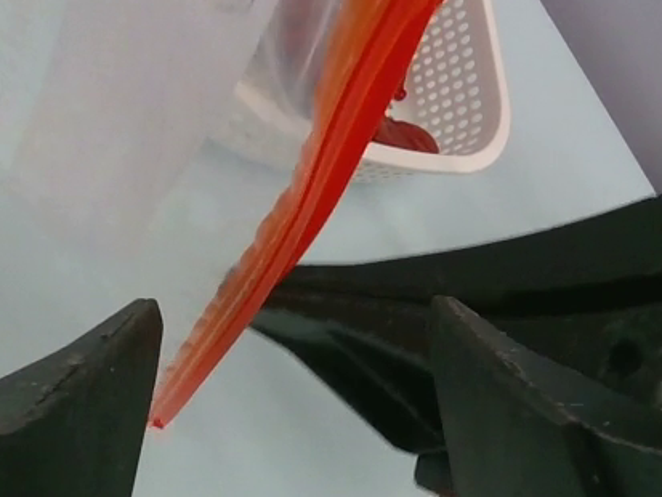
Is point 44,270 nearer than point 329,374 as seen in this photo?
No

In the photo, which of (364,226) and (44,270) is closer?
(44,270)

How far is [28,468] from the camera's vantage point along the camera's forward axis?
0.08m

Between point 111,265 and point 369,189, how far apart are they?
20.1cm

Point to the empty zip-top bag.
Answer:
[169,28]

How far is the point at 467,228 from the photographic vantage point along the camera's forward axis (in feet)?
1.68

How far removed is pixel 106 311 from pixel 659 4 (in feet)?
2.10

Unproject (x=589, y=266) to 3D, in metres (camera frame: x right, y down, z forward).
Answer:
(0.057, 0.004, 0.143)

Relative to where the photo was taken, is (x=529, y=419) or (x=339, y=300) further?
(x=339, y=300)

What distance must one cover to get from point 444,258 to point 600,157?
57.0 centimetres

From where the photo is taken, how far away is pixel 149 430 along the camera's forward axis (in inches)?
12.80

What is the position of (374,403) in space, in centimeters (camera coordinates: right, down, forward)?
(1.2, 4.4, 18.2)

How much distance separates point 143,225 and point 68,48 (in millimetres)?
116

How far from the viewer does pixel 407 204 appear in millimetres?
482

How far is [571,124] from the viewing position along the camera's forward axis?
2.154 feet

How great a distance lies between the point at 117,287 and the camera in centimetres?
33.7

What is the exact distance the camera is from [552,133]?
2.063 feet

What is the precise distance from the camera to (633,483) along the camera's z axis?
0.06 m
